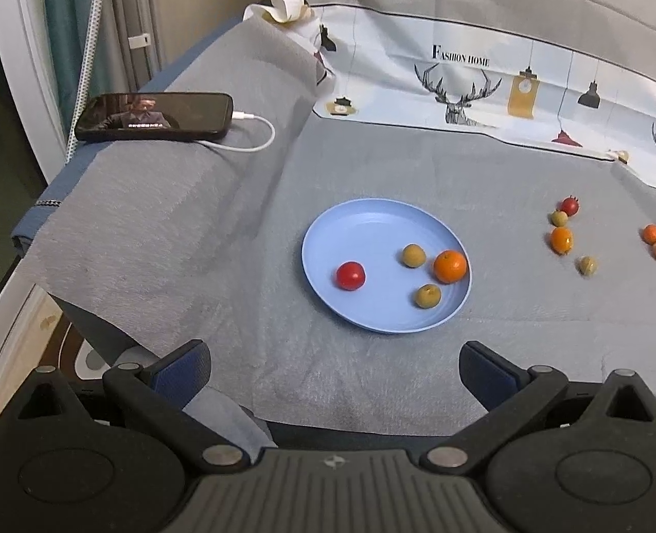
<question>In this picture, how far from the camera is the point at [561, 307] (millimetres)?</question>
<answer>417mm</answer>
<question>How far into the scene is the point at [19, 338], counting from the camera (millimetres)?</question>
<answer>772mm</answer>
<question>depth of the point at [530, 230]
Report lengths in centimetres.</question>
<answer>50.3cm</answer>
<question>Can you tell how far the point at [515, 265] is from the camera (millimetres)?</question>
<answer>459mm</answer>
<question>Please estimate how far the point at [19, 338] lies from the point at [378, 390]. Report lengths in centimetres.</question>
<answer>97.9cm</answer>
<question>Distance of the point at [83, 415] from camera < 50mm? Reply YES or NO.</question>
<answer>NO</answer>
